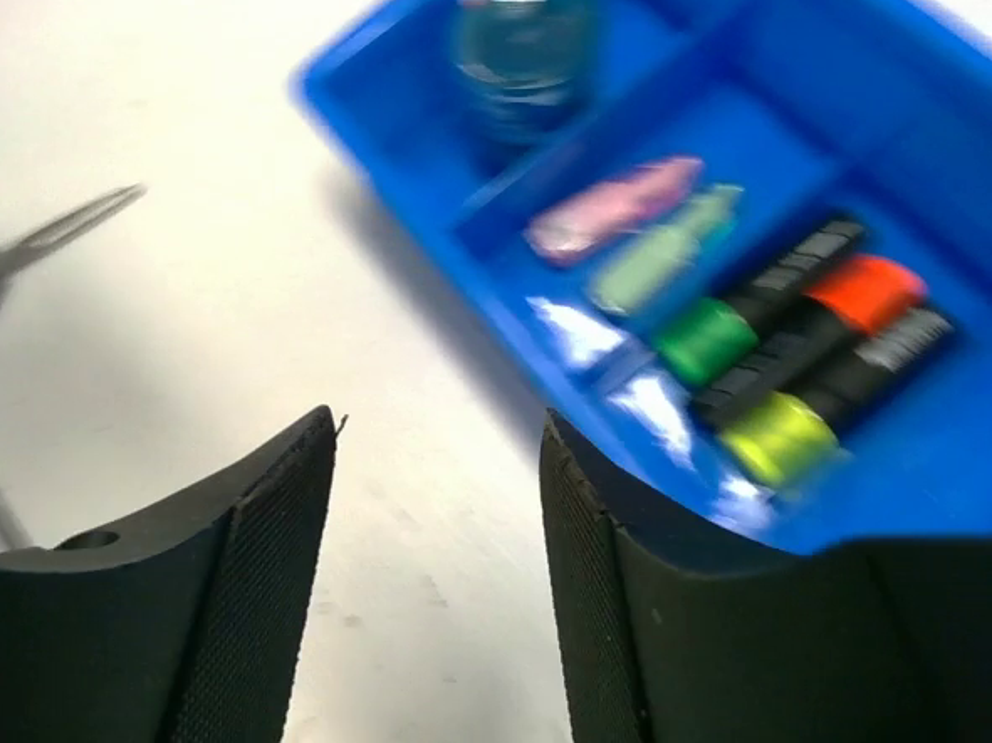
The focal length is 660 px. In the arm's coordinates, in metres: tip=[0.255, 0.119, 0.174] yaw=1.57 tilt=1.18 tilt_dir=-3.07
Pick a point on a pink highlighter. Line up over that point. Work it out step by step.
Pink highlighter: pixel (615, 208)
Going straight down, the gripper lands at: (512, 485)
Offset right in the picture ≈ 0.053 m
Offset up in the picture ≈ 0.125 m
Picture right, in the arm's axes = (cos(yaw), sin(yaw)) = (cos(1.57), sin(1.57)) = (0.001, 1.000)
Picture up, in the arm's axes = (-sin(yaw), cos(yaw)) = (-1.000, 0.001)
Move = offset right × picture right + offset up × picture up = 0.053 × (0.001, 1.000) + 0.125 × (-1.000, 0.001) = (-0.125, 0.053) m
Target = tip + move = (0.255, 0.119) + (-0.125, 0.053) = (0.130, 0.172) m
Length of the move = √((-0.125)² + 0.053²) = 0.136 m
Lined up already (within 0.02 m)? 0.136 ≥ 0.02, so no
